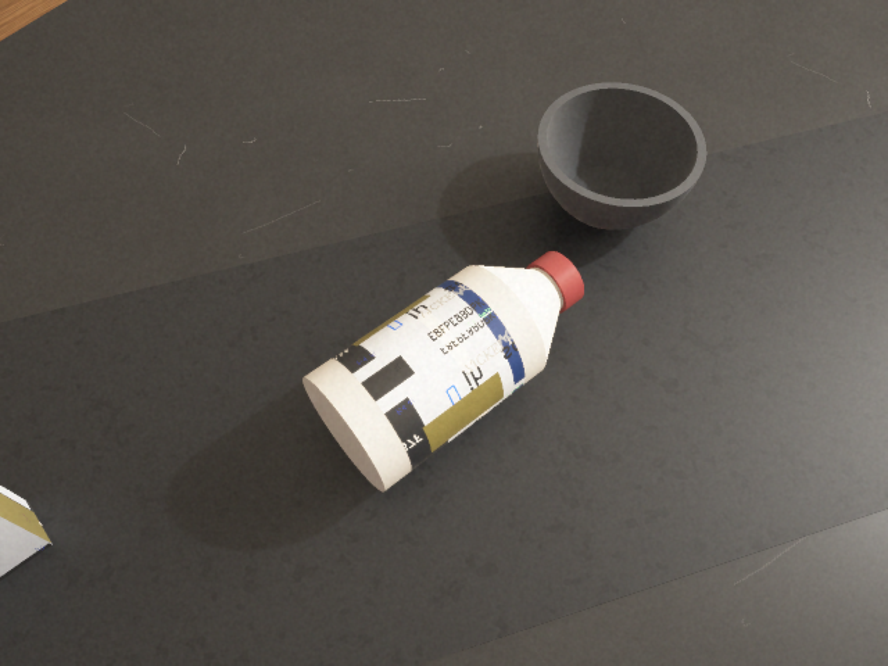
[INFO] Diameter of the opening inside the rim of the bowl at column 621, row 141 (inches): 3
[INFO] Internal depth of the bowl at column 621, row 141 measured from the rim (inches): 2
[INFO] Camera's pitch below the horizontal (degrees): 60
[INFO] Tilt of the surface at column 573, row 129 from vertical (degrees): 23
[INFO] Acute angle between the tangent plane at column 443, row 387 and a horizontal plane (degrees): 38
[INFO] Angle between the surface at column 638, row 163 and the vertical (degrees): 37
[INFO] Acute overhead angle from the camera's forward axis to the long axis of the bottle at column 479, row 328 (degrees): 50
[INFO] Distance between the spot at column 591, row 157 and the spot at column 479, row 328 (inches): 7
